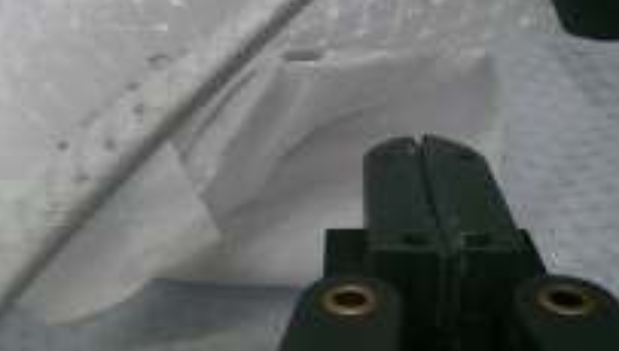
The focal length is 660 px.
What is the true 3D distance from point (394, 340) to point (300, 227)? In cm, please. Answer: Somewhere around 9.2 cm.
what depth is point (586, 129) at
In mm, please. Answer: I'd say 192 mm.
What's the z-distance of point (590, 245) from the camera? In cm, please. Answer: The depth is 16.8 cm.
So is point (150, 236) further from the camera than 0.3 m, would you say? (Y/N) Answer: N
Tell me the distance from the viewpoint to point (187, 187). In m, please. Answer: Roughly 0.129 m from the viewpoint.
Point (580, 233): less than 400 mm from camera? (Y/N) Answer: Y
